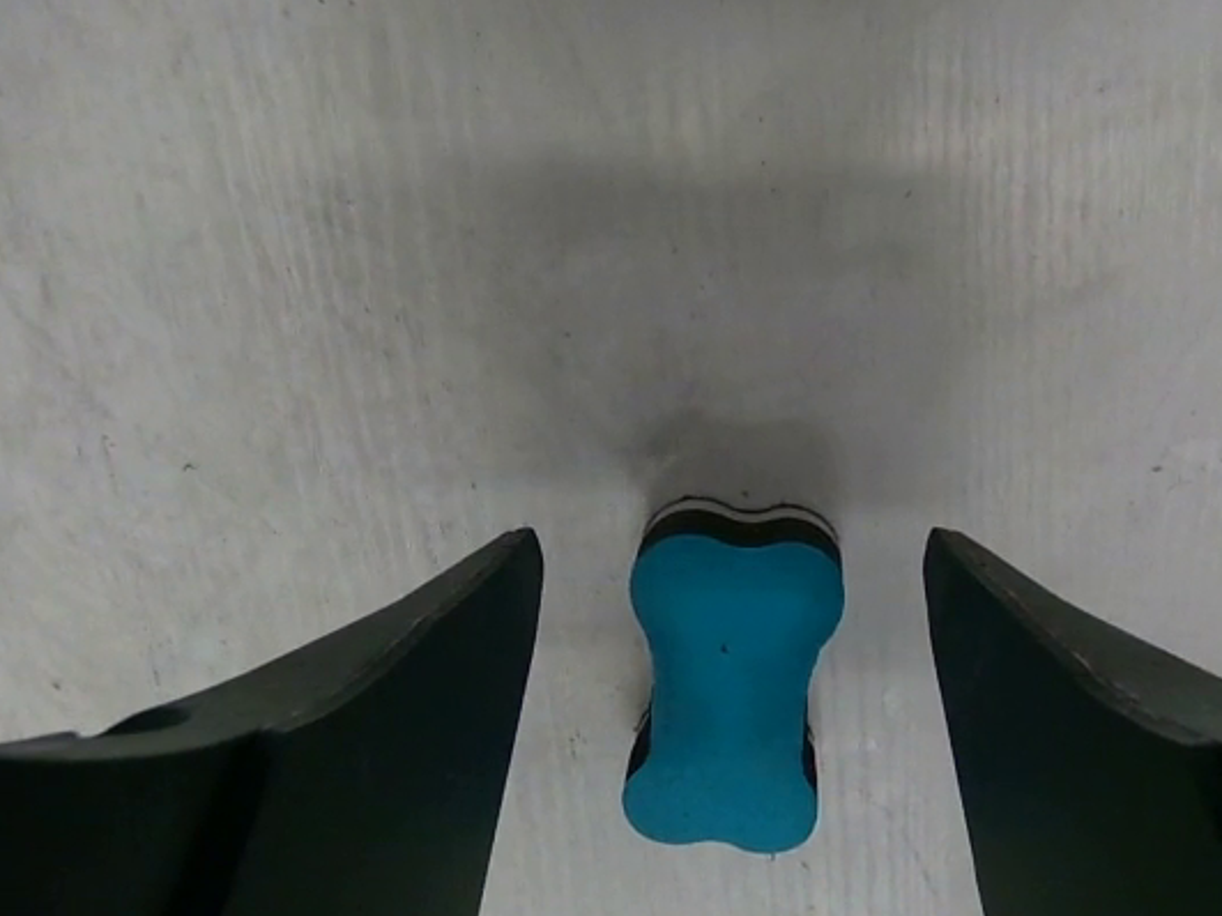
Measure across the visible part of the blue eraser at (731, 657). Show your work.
True size ~ 6.8 cm
Edges: (716, 842), (744, 512)
Apparent size = sqrt((744 - 716)**2 + (842 - 512)**2) = 331 px
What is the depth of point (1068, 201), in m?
0.157
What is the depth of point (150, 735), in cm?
6.8
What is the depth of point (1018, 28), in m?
0.151
